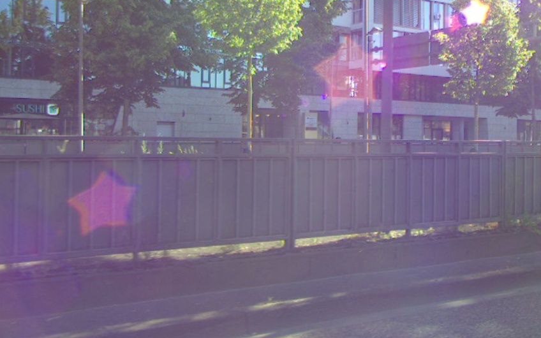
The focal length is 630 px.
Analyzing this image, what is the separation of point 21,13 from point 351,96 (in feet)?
87.6

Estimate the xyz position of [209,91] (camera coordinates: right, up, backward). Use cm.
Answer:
(-448, 551, -4574)

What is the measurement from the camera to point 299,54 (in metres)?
31.9

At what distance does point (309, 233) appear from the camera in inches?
228

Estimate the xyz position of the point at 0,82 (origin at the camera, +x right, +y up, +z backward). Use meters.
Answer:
(-16.61, 5.12, -38.18)

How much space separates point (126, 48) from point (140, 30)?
1122 millimetres

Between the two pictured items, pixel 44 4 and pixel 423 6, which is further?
pixel 423 6

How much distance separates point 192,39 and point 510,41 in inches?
531

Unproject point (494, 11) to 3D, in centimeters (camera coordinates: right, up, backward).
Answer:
(841, 573, -2346)

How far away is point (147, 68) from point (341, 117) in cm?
2480

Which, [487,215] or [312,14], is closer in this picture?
[487,215]

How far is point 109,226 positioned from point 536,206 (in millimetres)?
5026

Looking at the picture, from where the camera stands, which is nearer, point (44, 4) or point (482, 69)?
point (482, 69)

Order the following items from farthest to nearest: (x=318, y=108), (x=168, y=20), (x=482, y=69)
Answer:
(x=318, y=108), (x=168, y=20), (x=482, y=69)

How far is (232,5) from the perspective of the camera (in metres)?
17.4

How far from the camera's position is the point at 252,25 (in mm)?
18272

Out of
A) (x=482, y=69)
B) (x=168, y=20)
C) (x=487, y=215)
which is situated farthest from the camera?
(x=168, y=20)

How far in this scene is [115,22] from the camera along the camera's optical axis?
2633 cm

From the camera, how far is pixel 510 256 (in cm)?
681

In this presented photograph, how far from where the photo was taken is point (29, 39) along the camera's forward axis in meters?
39.2

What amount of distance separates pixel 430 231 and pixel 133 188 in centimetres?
325

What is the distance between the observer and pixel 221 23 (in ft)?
60.7

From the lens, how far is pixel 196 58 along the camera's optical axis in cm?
2881
